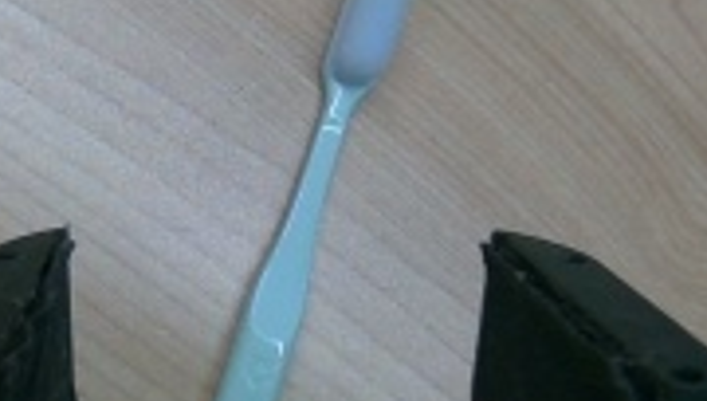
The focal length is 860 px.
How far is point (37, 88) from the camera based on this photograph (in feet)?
0.571

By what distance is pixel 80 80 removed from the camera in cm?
17.7

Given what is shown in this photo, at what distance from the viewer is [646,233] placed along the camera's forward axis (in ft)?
0.707

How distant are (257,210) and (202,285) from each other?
2.0 cm

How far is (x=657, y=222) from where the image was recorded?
0.711ft

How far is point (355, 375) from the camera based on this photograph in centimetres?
19.0

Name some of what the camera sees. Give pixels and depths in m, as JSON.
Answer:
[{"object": "pale blue toothbrush", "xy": [296, 257], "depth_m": 0.187}]

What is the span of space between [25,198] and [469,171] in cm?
9.9

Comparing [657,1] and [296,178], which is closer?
[296,178]

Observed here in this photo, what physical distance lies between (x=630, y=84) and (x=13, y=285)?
17.2 centimetres

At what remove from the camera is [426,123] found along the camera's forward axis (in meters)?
0.201

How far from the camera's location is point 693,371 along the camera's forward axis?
0.075 m

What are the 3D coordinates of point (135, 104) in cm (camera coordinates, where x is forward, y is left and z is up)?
(18.0, 4.7, 2.1)

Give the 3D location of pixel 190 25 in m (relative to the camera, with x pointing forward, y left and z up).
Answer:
(0.186, 0.036, 0.038)

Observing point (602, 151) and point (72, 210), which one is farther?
point (602, 151)

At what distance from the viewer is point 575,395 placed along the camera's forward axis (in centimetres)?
8.3

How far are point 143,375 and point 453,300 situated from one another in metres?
0.072
